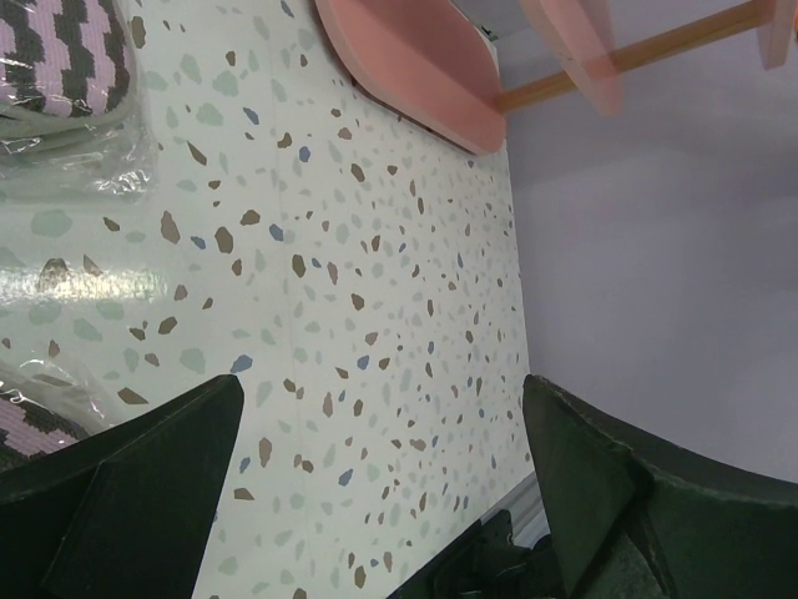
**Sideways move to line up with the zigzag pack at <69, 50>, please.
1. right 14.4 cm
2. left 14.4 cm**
2.

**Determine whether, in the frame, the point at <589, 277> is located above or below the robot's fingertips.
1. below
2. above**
2.

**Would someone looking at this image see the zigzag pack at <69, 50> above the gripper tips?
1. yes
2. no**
1.

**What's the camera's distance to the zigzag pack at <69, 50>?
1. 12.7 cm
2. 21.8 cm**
2.

